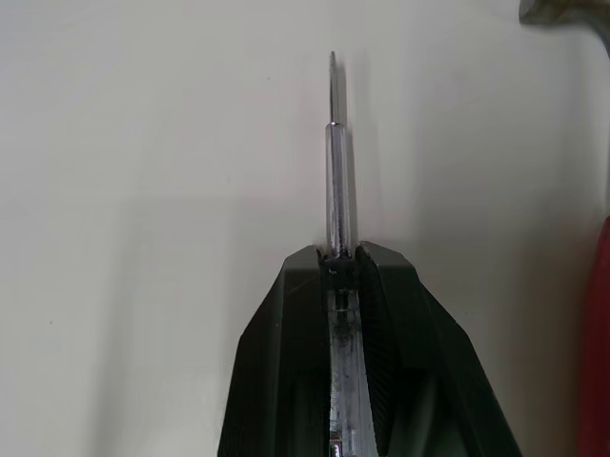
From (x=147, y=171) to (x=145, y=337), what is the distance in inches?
1.85

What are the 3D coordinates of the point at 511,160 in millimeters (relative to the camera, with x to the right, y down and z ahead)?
(58, -19, 105)

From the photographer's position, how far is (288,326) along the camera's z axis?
6.6cm

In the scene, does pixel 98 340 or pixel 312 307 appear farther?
pixel 98 340

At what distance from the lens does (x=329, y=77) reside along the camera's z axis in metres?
0.113

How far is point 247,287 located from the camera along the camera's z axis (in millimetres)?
100

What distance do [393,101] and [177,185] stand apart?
68 mm

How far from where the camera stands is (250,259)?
0.102 meters

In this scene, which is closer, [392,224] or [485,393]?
[485,393]

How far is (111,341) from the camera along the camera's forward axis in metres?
0.099

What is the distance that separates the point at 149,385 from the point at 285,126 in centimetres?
8.0

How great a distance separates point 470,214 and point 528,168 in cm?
2.2

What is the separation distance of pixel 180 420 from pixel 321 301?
54 mm

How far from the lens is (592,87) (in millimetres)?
109

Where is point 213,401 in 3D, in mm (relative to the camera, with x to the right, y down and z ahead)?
(-23, 44, 94)

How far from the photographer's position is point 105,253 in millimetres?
105

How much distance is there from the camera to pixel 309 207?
0.339 ft

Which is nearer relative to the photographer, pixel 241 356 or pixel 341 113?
pixel 241 356

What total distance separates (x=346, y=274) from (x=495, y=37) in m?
0.087

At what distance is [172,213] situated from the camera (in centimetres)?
10.6

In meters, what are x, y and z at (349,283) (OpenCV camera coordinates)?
(0.011, 0.014, 0.097)
